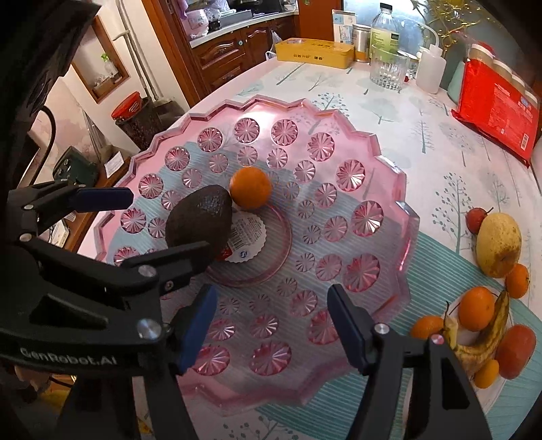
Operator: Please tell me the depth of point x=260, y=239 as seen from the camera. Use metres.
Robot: It's about 0.194 m away.
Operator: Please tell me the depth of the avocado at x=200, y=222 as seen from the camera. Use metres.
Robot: It's about 0.160 m away.
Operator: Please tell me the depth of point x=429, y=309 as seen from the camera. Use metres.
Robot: It's about 0.146 m away.
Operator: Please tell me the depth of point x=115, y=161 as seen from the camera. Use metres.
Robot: It's about 0.935 m away.
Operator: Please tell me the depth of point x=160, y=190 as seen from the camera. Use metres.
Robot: It's about 0.201 m away.
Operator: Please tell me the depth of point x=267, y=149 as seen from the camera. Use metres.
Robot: It's about 0.209 m away.
